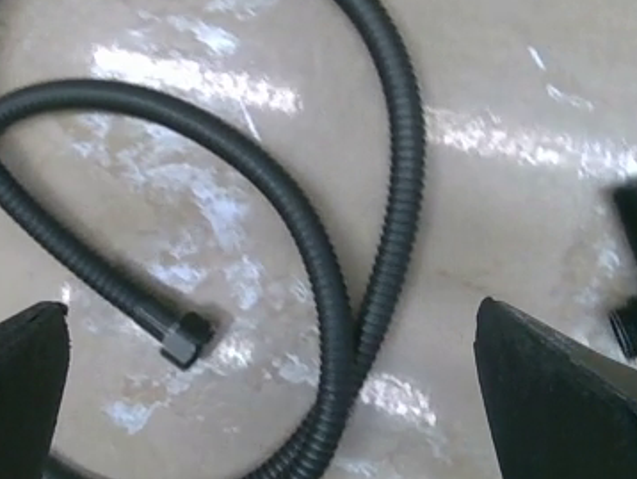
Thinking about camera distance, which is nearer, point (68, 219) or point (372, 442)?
point (372, 442)

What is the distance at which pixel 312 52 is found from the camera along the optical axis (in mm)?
283

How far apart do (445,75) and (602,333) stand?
0.373 ft

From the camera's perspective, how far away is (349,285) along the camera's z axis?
11.22 inches

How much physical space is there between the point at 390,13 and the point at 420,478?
0.185 metres

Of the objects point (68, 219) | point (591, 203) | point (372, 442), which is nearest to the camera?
point (591, 203)

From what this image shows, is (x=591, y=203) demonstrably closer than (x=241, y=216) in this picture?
Yes

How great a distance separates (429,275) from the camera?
279mm

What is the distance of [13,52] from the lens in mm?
311

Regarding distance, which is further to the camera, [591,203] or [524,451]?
[591,203]

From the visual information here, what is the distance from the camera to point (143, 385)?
0.306m

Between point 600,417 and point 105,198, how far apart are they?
25.2 centimetres

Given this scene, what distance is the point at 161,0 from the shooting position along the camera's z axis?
295 mm

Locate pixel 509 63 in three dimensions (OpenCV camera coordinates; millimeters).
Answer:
(72, -67, 268)

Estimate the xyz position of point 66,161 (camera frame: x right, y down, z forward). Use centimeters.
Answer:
(-11.3, -3.5, 30.8)

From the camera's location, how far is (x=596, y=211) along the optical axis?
0.265 metres

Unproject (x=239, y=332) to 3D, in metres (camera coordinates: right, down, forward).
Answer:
(-0.034, 0.039, 0.296)

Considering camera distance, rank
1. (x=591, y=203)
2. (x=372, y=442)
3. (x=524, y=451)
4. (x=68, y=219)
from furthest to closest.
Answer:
(x=68, y=219) > (x=372, y=442) > (x=591, y=203) > (x=524, y=451)

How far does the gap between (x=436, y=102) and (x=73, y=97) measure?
15.1cm

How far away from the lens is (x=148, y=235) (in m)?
0.302

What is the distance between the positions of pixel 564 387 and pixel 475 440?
7.24 inches

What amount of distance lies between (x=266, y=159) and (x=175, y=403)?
0.115 m

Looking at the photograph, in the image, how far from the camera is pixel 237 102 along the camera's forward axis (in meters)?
0.291
